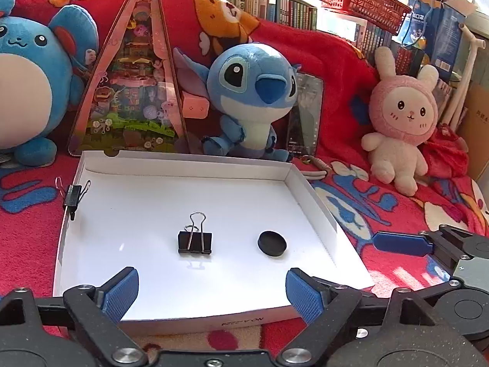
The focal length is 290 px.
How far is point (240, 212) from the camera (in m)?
0.36
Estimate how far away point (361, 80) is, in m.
0.52
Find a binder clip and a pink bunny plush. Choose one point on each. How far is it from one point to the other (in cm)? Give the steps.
Binder clip: at (193, 239), depth ≈ 28.7 cm
Pink bunny plush: at (401, 106), depth ≈ 47.7 cm
Gap across the image ≈ 46.6 cm
Depth gap = 47.7 − 28.7 = 19.0 cm
Total distance = √(gap across the image² + depth gap²) = √(46.6² + 19.0²) = 50.3 cm
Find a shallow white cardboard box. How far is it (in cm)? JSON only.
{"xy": [141, 197], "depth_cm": 33.4}
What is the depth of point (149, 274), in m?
0.26
